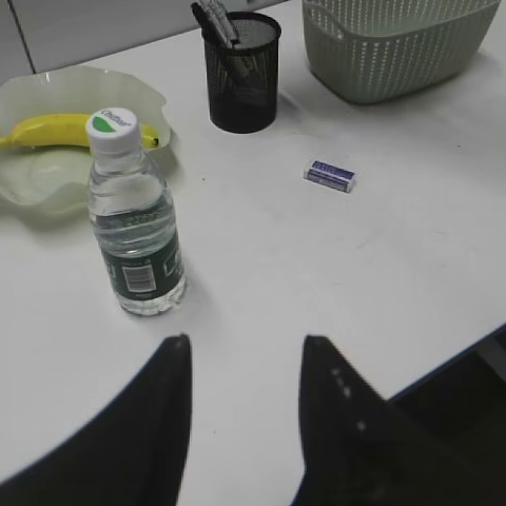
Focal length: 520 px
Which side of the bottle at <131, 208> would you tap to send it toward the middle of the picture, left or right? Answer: Left.
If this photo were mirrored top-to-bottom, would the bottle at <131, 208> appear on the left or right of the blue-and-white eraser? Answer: Left.
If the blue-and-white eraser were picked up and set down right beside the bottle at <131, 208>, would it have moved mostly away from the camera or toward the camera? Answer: Toward the camera.
